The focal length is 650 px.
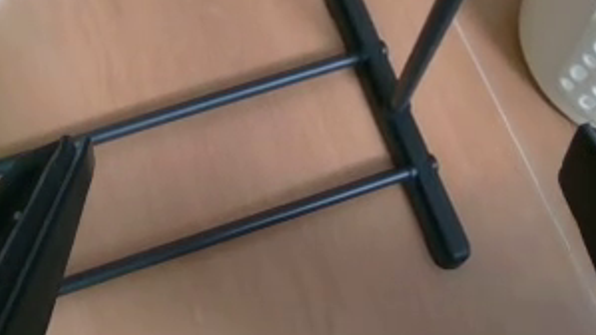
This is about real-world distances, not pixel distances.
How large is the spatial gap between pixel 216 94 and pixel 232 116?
0.033 metres

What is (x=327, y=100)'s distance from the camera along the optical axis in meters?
0.813

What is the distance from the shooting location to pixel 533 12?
2.551 ft

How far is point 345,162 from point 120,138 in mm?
272

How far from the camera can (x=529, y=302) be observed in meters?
0.742

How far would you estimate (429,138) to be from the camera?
802 millimetres

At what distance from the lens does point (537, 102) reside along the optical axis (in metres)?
0.825

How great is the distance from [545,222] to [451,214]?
0.388 ft

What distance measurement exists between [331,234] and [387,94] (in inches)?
7.16

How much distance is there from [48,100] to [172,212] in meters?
0.212

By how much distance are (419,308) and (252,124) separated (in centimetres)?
29.2

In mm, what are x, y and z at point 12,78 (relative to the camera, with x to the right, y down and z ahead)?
(-354, -111, 801)

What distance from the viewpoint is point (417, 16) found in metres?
0.858

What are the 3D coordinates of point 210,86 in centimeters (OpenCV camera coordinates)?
(-11.0, -10.1, 81.2)

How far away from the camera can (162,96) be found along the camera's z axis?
805 millimetres

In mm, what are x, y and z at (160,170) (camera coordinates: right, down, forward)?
(-164, 3, 773)

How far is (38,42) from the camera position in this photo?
2.688 ft

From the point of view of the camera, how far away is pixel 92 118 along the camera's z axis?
0.790m
